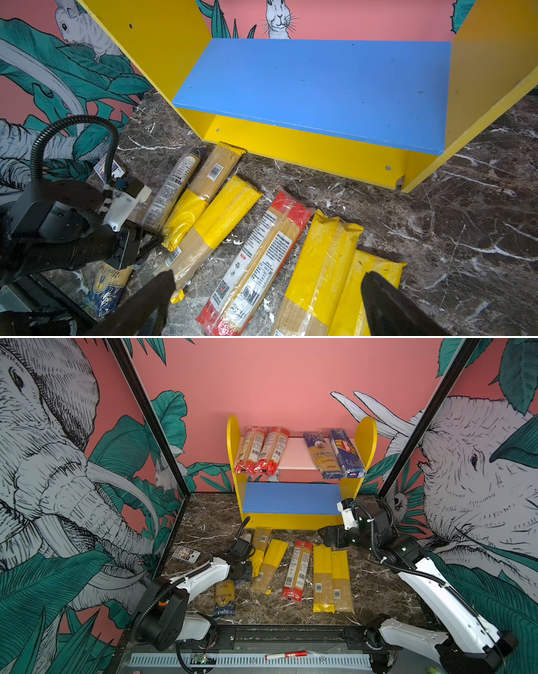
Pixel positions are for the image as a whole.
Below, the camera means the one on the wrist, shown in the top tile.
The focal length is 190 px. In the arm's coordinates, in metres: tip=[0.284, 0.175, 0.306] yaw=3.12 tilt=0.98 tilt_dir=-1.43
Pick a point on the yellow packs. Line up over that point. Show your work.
Yellow packs: pixel (320, 262)
Spot straight below the gripper: (302, 281)
Error right in the picture ≈ 0.034 m
Error up in the picture ≈ 0.029 m
Picture right, in the arm's axes = (cos(yaw), sin(yaw)) = (cos(3.12), sin(3.12)) = (-1.000, 0.022)
Picture up, in the arm's axes = (-sin(yaw), cos(yaw)) = (-0.022, -1.000)
Move = error right · picture right + error up · picture up = 0.034 · (-1.000, 0.022) + 0.029 · (-0.022, -1.000) = (-0.035, -0.028) m
Target = tip + move = (0.284, 0.175) + (-0.035, -0.028) = (0.249, 0.147) m
Distance to move = √((-0.035)² + (-0.028)²) = 0.045 m
Lined up before the move (within 0.02 m)? 0.045 ≥ 0.02, so no
